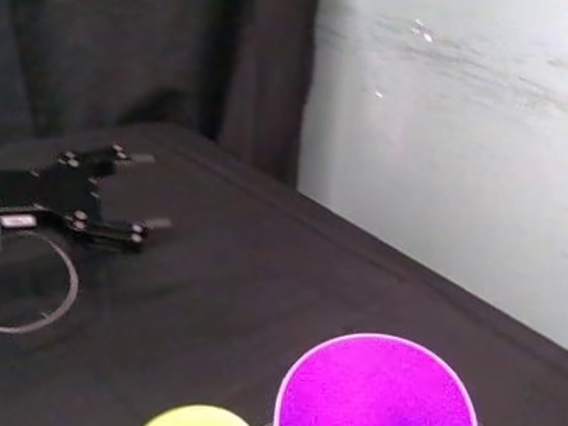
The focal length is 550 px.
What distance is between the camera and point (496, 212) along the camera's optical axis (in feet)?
2.678

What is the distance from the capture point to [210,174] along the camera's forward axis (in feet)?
2.592

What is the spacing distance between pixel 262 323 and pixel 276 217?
205 mm

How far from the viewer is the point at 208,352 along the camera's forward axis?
471mm

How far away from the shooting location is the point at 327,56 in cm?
103.5

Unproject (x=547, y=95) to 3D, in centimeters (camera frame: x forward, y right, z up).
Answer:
(71.2, 34.9, 15.6)

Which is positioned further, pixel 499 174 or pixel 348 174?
pixel 348 174

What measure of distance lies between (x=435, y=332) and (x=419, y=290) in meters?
0.066

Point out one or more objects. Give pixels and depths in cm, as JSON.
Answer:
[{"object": "purple cup", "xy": [373, 414], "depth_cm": 17.8}]

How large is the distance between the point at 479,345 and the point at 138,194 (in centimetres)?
46.0

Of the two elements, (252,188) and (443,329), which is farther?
(252,188)

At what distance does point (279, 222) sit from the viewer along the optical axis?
678 mm

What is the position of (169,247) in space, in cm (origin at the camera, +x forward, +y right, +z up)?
(61.7, -12.5, -3.9)

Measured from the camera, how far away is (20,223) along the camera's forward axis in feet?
1.433

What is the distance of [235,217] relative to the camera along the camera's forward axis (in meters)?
0.684

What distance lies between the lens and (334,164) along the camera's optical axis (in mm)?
1098

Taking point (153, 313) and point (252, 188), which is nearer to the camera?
point (153, 313)

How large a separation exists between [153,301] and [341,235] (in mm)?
238
